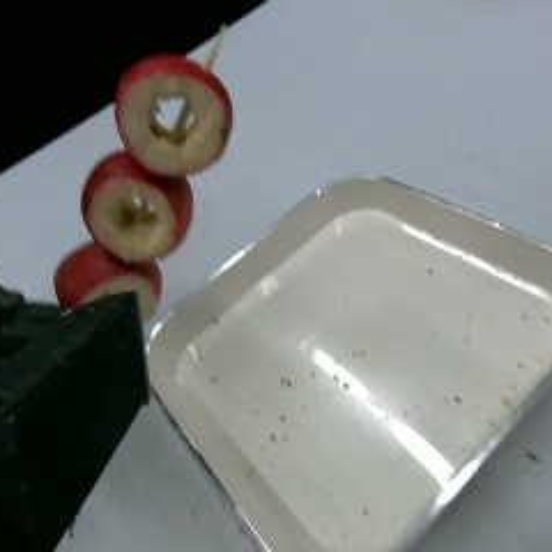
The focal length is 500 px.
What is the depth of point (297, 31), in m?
0.477
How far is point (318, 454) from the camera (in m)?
0.186
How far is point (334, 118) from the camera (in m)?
0.347
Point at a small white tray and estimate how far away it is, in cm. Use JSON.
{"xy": [355, 359], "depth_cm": 20.7}
